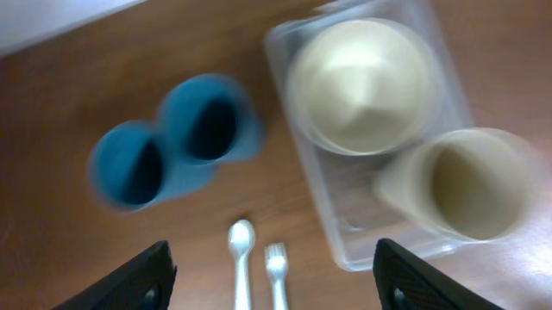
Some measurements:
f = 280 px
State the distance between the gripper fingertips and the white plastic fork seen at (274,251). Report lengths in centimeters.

Approx. 35.6 centimeters

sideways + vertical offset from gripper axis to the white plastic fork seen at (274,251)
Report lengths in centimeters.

0.4 centimeters left / 25.1 centimeters down

